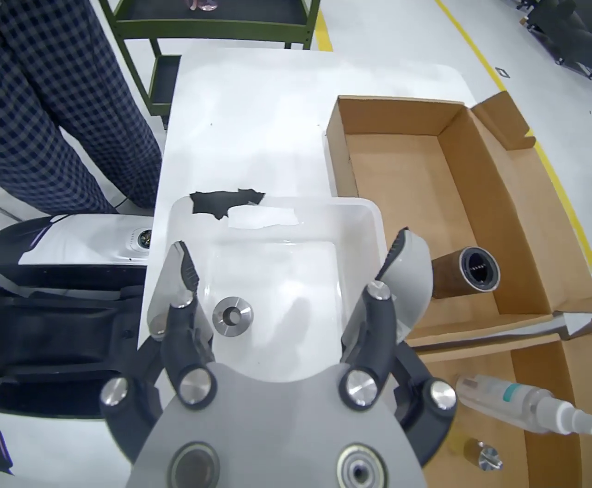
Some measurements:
Depth check: which is nearer the camera, the spot at pixel column 465, row 220 or the spot at pixel column 205, row 230? Return JSON.
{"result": "spot at pixel column 205, row 230"}
distance the spot at pixel column 465, row 220 and the spot at pixel column 467, row 219
In cm, please. Return JSON.
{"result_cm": 0.5}
How far is the spot at pixel column 392, row 51 from where the picture was taken? In cm, please. Return JSON.
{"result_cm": 148.6}
